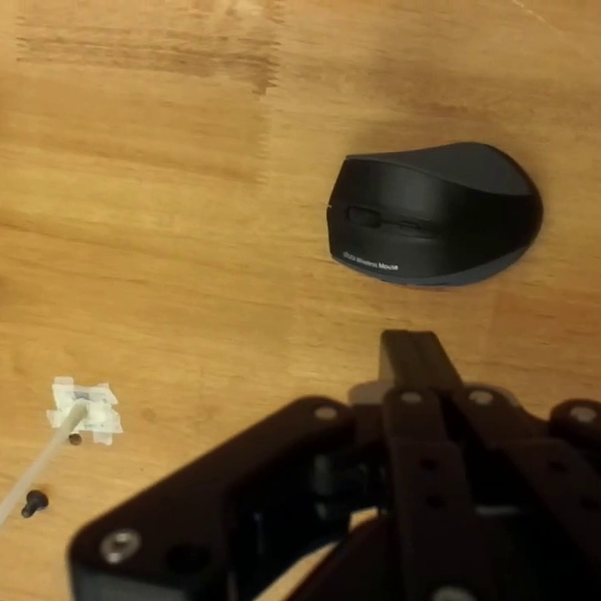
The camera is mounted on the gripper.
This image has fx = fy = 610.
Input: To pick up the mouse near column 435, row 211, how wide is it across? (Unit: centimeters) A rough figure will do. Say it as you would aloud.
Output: Seven centimetres
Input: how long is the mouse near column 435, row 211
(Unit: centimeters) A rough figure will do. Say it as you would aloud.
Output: Ten centimetres
